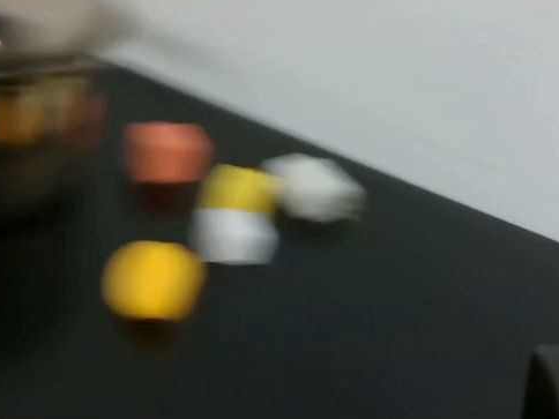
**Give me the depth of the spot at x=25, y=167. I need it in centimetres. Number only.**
50.1

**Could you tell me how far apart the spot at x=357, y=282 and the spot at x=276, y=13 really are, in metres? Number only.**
0.305

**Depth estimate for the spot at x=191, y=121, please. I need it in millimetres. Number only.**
696

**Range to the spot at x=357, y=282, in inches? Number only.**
21.6

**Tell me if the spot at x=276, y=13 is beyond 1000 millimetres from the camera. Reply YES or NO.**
NO

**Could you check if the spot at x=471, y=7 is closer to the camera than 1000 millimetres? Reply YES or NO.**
YES

